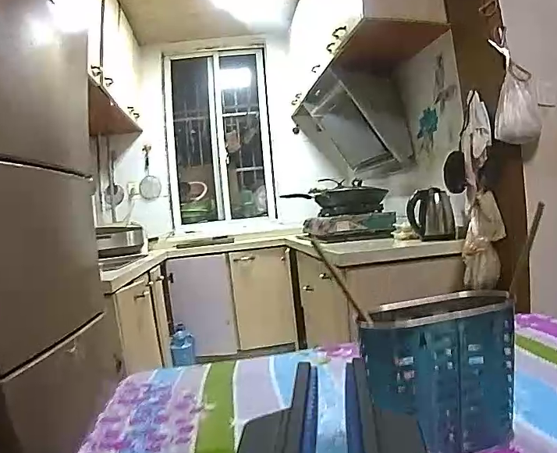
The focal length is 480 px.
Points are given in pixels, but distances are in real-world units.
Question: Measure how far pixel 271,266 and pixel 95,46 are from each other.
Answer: 5.6 feet

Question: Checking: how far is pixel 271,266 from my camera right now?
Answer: 9.9 feet

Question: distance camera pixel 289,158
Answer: 11.7 feet

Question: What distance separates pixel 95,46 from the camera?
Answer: 6.7 feet

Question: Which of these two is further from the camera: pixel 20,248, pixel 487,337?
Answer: pixel 20,248

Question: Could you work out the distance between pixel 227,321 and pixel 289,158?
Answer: 4.3 feet

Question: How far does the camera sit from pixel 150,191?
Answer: 11.2 feet

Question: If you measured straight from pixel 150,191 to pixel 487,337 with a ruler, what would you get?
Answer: 10.7 feet

